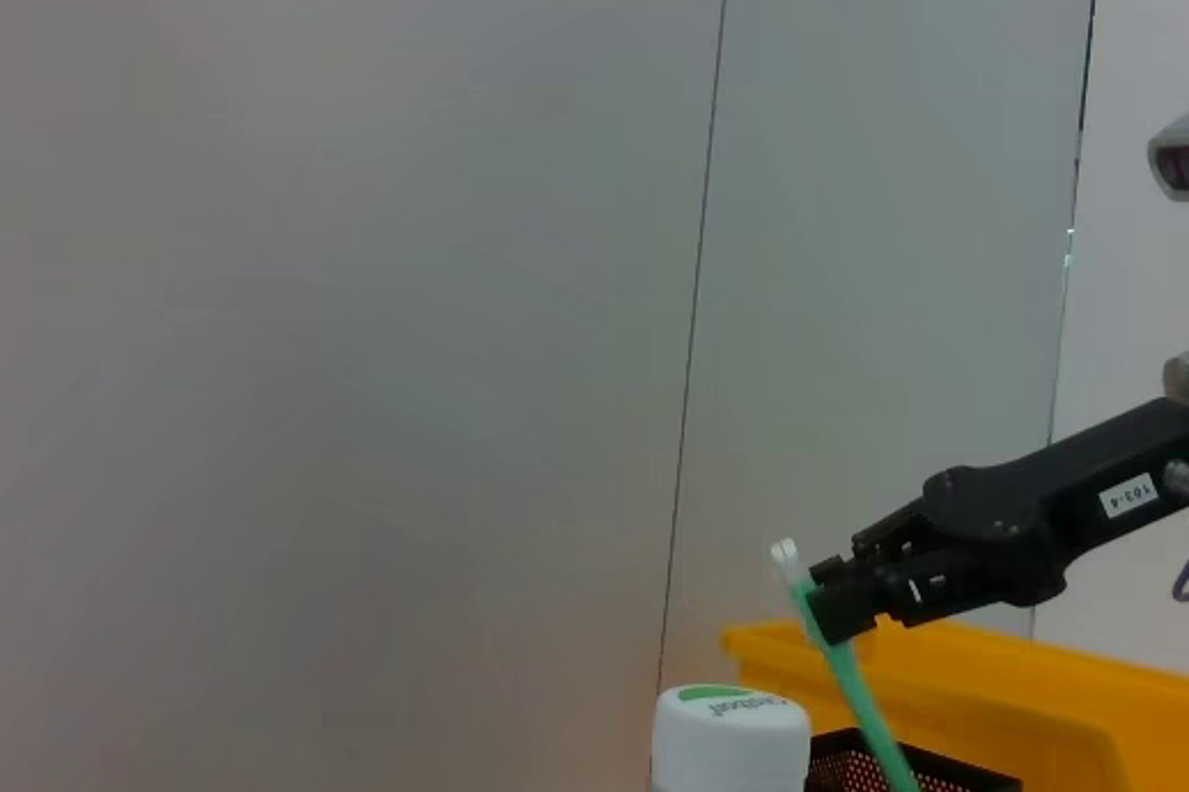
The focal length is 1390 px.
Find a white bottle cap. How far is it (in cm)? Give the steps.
Pixel: (731, 749)
Edge pixels: (654, 742), (807, 762)
Size in pixels = sqrt((807 - 654)^2 + (762 - 742)^2) = 154 px
Actual size ≈ 3.1 cm
Distance from the camera = focal length * actual size / size in pixels = 1390 * 3.1 / 154 = 28.0 cm
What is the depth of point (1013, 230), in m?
0.94
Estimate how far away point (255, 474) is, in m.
0.52
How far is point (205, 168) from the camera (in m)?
0.50
